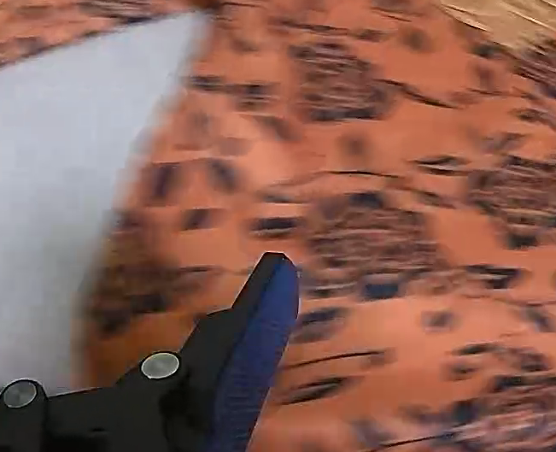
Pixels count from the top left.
From this vantage point, how far off is the spot at pixel (38,431)?
1) 11.0 cm 2) 7.4 cm 3) 16.4 cm
=> 2
Find the distance between the spot at pixel (45,437) and the camera.
1) 28.8 cm 2) 14.6 cm 3) 7.4 cm 4) 3.7 cm
=> 3
So how far away from us is the spot at pixel (251,345) in this picture?
1) 2.7 cm 2) 5.1 cm 3) 9.4 cm
=> 3
how far apart the spot at pixel (190,379) and the spot at pixel (168,372)
=> 0.4 cm
Given 5 cm, is the spot at pixel (168,372) nearer the camera than that?
1) No 2) Yes
=> 1
How far into the scene is the spot at pixel (190,379), counting from the camera?
1) 3.8 cm 2) 18.0 cm 3) 1.8 cm 4) 8.3 cm
=> 4
